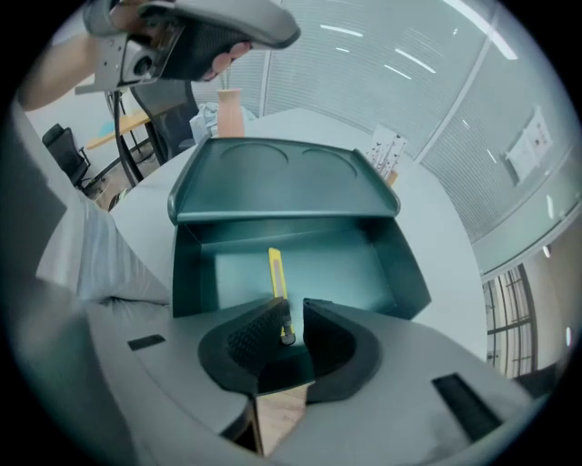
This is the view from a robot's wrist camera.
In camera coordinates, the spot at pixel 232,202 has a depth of 0.12 metres.
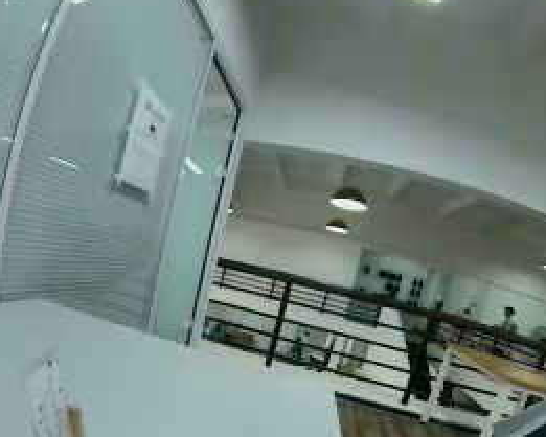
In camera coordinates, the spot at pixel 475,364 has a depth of 2.01 metres.
